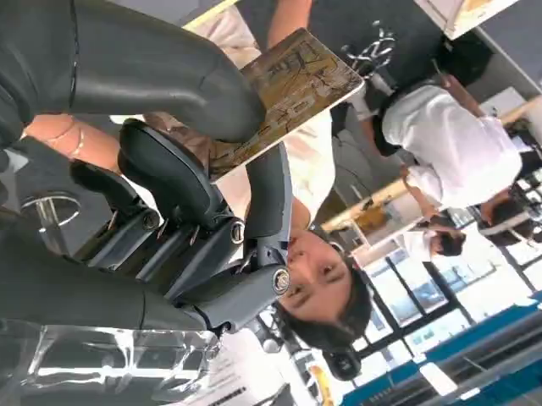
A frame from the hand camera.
how far is the spot at column 372, row 190 from the spot at column 535, row 384 in real life
Answer in centimeters. Round it. Digits only.
276
Tell me how far into the scene the spot at column 535, row 384 sits, measured from the camera. Answer in centimeters. Round it. Digits only.
355
Based on this photo, what's the distance between the spot at column 520, row 133 and the spot at column 414, row 206 in centimeters? Round it. Digits only.
88
So how far away from us is the spot at column 520, row 133 in this picture in centimeters? Round it. Digits only.
266
Find the distance between the spot at column 414, row 206 and the camera. Answer in centimeters. Round it. Digits only.
282
